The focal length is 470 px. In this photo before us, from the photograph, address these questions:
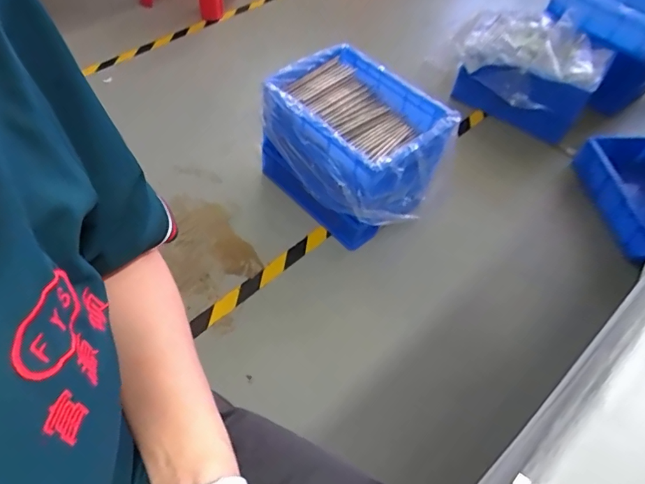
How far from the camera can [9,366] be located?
6.51 inches

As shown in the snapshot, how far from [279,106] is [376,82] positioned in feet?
0.902

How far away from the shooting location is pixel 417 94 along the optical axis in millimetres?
1139

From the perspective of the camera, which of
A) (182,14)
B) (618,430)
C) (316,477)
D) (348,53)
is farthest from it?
(182,14)

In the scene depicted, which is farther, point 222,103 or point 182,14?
point 222,103

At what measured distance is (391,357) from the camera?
5.121 ft

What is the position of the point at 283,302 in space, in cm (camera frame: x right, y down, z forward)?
(-13.9, 21.3, 164.1)

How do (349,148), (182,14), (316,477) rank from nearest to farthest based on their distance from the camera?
(316,477) < (349,148) < (182,14)

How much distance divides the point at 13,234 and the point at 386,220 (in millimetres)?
964

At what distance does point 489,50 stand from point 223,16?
95.1 centimetres

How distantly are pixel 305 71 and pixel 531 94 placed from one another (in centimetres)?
71.3

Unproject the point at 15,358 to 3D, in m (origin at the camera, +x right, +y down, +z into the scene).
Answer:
(-0.115, 0.044, 0.166)

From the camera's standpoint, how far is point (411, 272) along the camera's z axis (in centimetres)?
150.6

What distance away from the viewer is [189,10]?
1672mm

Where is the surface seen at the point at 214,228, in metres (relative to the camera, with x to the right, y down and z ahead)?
(-0.292, -0.037, 1.246)

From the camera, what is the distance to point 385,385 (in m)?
1.566

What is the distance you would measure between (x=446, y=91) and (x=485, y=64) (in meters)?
0.168

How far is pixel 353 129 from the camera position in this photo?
1274mm

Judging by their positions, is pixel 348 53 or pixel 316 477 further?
pixel 348 53

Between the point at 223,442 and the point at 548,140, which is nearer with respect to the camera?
the point at 223,442

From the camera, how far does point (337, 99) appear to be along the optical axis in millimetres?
1184

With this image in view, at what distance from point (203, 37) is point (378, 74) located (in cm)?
97.9

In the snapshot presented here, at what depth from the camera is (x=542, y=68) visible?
1402mm
